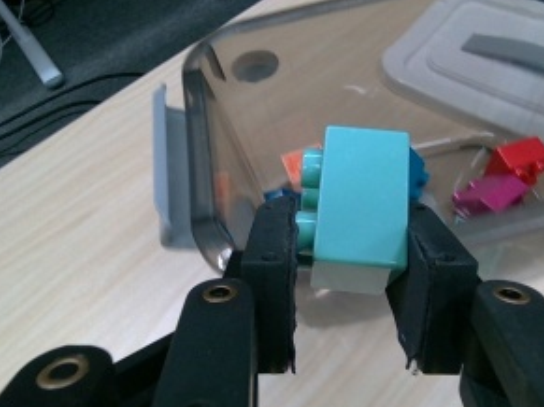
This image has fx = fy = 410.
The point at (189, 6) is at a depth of 166 cm.
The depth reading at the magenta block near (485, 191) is 25 cm.
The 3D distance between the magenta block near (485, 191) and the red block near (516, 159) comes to 4 cm.
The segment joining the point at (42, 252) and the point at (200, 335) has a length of 32 cm.
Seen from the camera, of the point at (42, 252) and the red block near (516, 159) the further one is the point at (42, 252).
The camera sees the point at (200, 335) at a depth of 6 cm.
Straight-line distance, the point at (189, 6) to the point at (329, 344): 170 cm.
